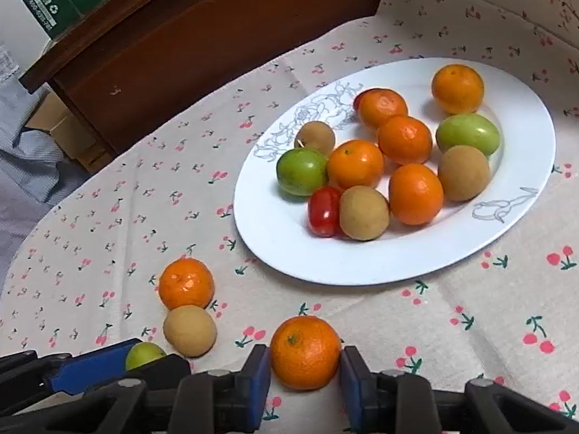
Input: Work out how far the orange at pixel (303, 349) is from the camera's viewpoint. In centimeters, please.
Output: roughly 14.4 cm
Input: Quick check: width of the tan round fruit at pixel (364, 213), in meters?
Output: roughly 0.024 m
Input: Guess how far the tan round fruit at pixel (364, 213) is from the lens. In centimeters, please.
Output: roughly 19.3 cm
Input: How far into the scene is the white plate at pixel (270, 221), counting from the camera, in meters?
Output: roughly 0.240 m
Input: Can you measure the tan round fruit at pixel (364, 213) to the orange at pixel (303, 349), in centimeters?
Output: roughly 7.8 cm
